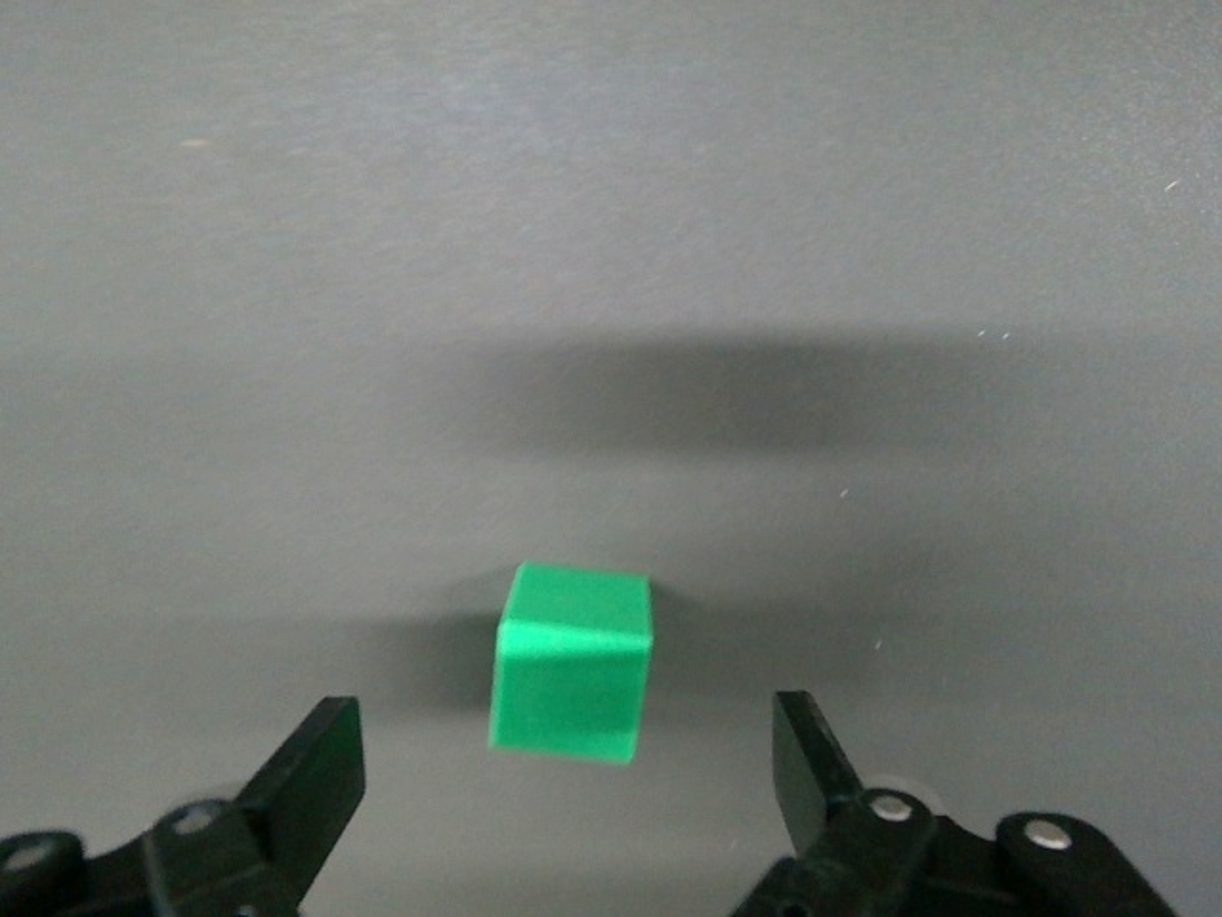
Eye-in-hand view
The breadth of the green cube is about 3.5 centimetres.
The camera is separated from the green cube by 16.7 centimetres.
